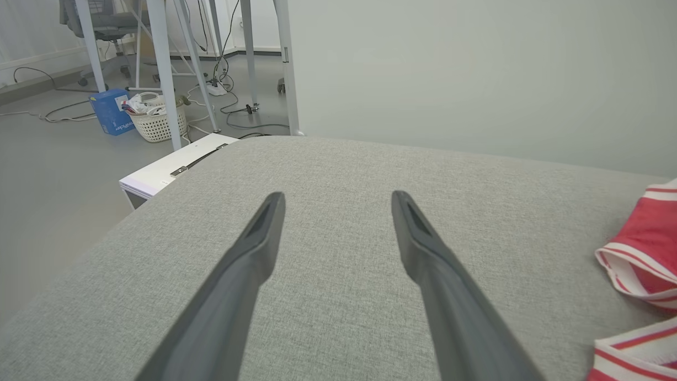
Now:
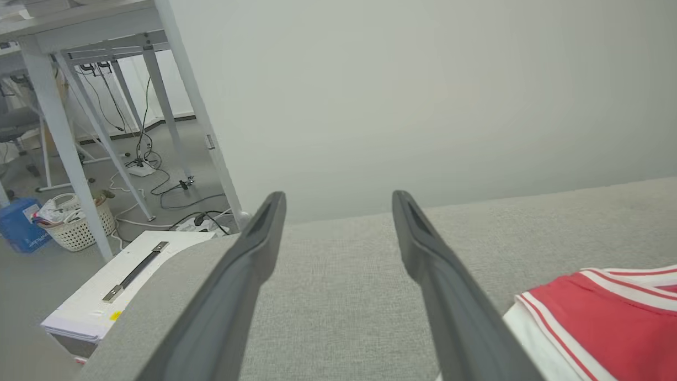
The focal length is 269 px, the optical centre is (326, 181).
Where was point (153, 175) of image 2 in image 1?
[224, 96]
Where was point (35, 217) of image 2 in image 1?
[124, 104]
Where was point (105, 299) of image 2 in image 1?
[172, 174]
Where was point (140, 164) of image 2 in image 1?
[215, 84]
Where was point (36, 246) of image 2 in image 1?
[121, 131]
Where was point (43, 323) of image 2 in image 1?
[120, 180]
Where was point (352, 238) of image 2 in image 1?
[399, 154]
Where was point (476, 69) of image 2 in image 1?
[582, 24]
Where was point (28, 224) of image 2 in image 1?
[118, 110]
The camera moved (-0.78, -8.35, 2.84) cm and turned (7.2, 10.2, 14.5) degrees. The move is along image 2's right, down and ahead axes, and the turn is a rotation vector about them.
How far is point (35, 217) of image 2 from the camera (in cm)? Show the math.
In image 1: (124, 104)
Lens distortion: too large to triangulate
Depth ≈ 98.5 cm
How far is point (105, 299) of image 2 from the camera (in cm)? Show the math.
In image 1: (172, 174)
Lens distortion: too large to triangulate
Depth ≈ 58.3 cm
